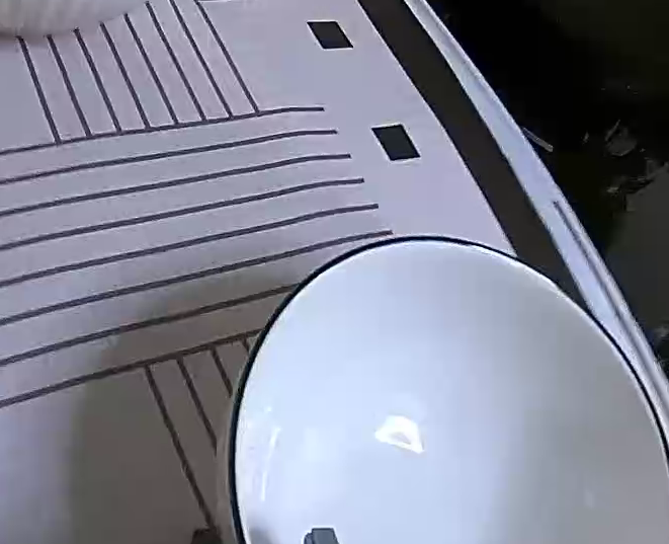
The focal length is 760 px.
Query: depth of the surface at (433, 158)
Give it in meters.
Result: 0.293 meters
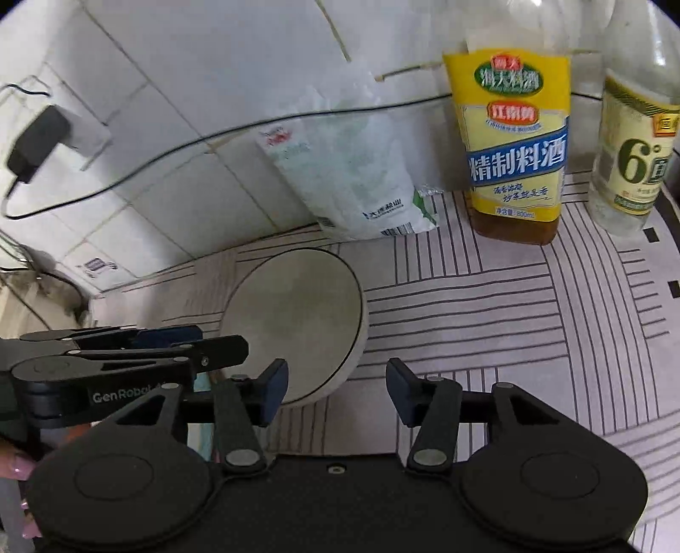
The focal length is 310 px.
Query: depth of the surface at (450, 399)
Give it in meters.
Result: 0.082 meters
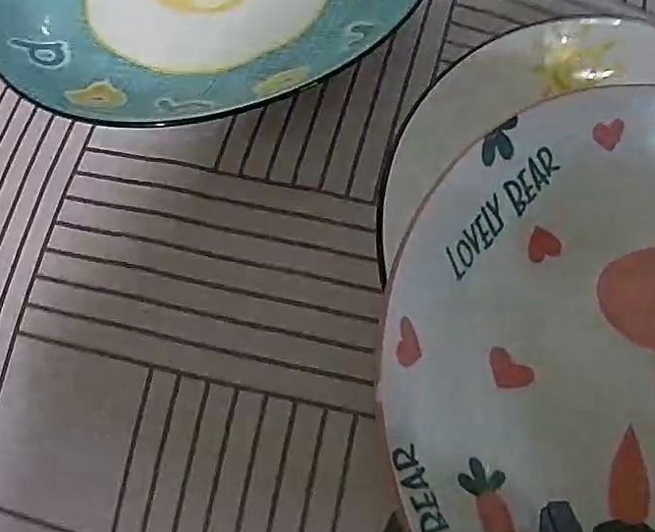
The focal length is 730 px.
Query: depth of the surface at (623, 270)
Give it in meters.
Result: 0.191 meters
